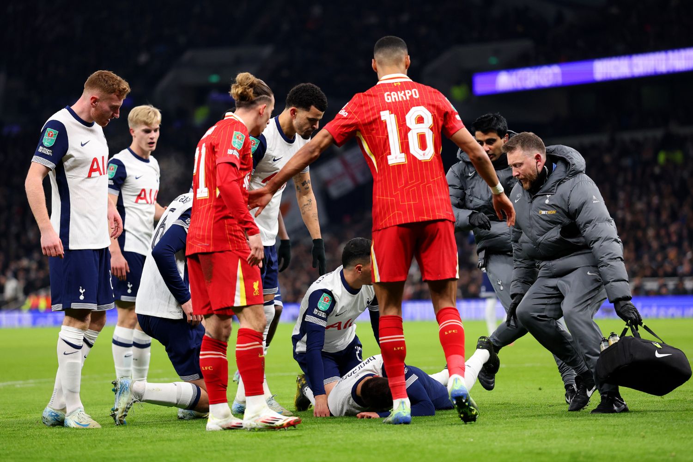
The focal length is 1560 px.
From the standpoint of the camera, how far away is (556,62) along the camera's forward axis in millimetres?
58687

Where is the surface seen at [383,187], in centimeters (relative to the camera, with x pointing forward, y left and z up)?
(1005, -24, 28)

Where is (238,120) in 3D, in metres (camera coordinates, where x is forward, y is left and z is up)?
(10.11, 0.70, 0.71)

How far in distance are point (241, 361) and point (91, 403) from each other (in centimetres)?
533

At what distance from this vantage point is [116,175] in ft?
49.0

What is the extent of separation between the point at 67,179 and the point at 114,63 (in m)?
64.8

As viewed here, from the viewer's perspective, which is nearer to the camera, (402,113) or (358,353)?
(402,113)

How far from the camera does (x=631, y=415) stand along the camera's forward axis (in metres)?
10.5

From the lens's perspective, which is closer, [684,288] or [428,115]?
[428,115]

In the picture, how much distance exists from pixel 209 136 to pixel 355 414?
2685mm

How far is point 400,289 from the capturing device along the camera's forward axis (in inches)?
402

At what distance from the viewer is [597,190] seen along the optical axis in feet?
37.4

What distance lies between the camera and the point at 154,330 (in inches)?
475

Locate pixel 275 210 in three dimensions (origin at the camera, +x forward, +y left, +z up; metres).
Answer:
(13.30, 0.61, 0.17)

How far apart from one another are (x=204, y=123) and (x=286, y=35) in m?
5.71

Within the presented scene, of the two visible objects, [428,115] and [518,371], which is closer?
[428,115]

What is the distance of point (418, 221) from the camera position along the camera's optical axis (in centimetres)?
985

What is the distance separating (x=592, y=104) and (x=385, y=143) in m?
56.7

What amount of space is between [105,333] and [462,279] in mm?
17256

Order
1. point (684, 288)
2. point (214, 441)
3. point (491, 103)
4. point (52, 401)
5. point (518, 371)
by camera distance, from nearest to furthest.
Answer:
point (214, 441), point (52, 401), point (518, 371), point (684, 288), point (491, 103)

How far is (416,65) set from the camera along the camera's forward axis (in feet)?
217

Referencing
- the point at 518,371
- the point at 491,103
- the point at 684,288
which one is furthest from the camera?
the point at 491,103

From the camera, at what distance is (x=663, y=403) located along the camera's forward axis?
469 inches
